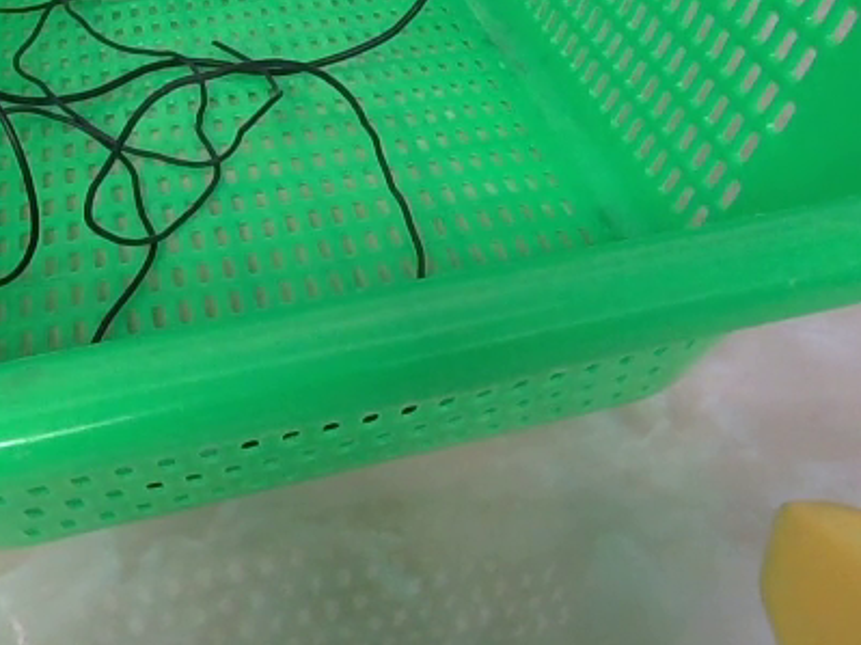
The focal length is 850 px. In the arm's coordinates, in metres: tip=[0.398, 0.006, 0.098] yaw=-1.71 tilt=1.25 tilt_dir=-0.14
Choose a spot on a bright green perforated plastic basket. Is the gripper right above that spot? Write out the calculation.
Bright green perforated plastic basket: pixel (715, 93)
Spot straight below the gripper: below the image
Offset right in the image ~ 0.093 m
Offset up in the image ~ 0.134 m
Image right, in the arm's axes = (cos(yaw), sin(yaw)) = (cos(-1.71), sin(-1.71)) = (-0.139, -0.990)
Image up, in the arm's axes = (-sin(yaw), cos(yaw)) = (0.990, -0.139)
Move = offset right * image right + offset up * image up = 0.093 * (-0.139, -0.990) + 0.134 * (0.990, -0.139) = (0.120, -0.111) m
New position = tip + move = (0.398, 0.006) + (0.120, -0.111) = (0.518, -0.105) m
Distance to move = sqrt(0.120**2 + (-0.111)**2) = 0.163 m
Lined up (within 0.02 m)? 0.163 >= 0.02, so no
